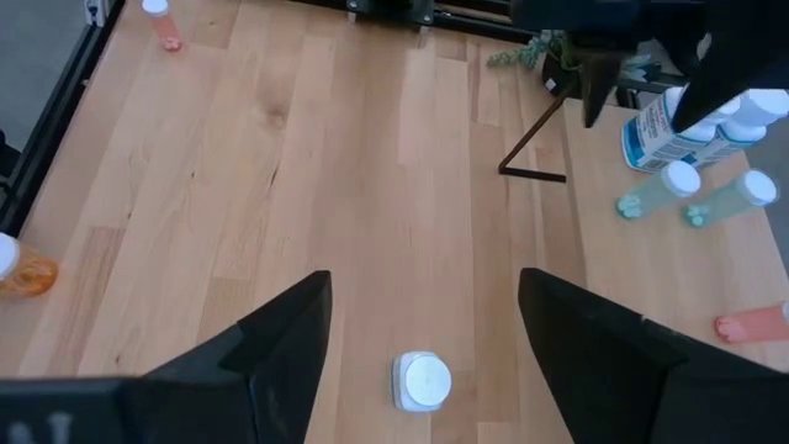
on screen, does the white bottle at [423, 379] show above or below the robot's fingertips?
below

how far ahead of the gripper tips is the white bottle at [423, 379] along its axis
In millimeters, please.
161

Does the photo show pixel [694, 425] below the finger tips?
yes

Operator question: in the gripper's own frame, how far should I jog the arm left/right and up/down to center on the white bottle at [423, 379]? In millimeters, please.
right by 14, down by 183

